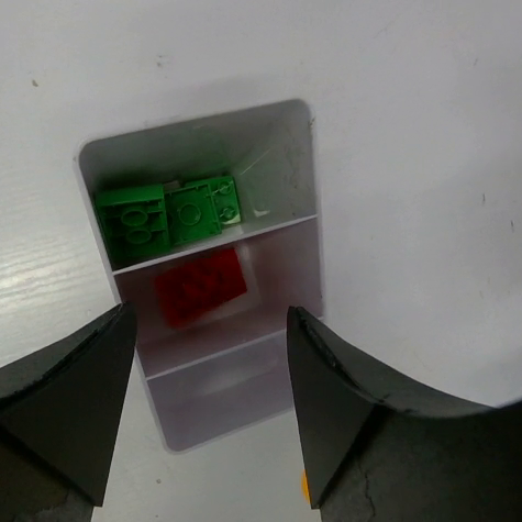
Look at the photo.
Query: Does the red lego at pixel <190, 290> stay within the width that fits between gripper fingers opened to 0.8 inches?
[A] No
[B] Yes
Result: A
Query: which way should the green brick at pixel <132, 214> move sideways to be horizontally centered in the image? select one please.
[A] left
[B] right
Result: B
